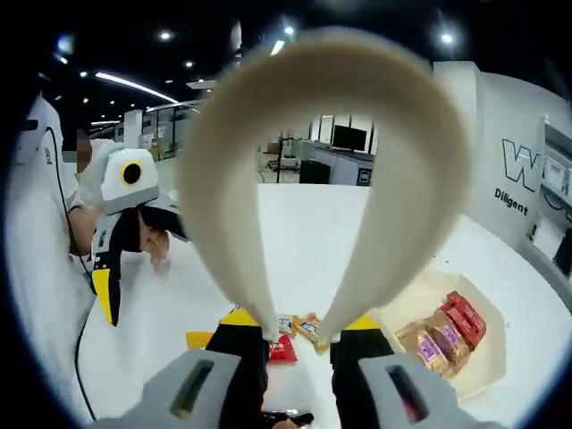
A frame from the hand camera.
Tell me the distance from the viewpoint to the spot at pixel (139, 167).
It's roughly 14.6 cm from the lens.

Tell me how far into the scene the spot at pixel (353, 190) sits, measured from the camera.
The spot at pixel (353, 190) sits about 67.0 cm away.

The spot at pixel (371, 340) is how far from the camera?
It's about 6.9 cm away.

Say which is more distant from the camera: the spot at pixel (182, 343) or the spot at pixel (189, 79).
The spot at pixel (189, 79) is the more distant one.

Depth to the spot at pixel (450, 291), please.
Roughly 20.1 cm.

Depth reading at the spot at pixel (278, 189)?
57.4 cm, roughly.

